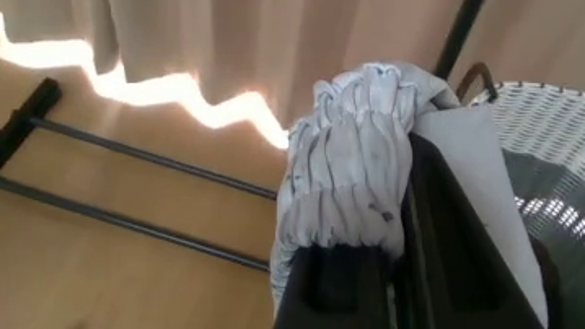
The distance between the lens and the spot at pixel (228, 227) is 1054 millimetres.
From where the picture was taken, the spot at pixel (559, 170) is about 849 millimetres away.
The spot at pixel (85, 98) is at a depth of 1213 millimetres.
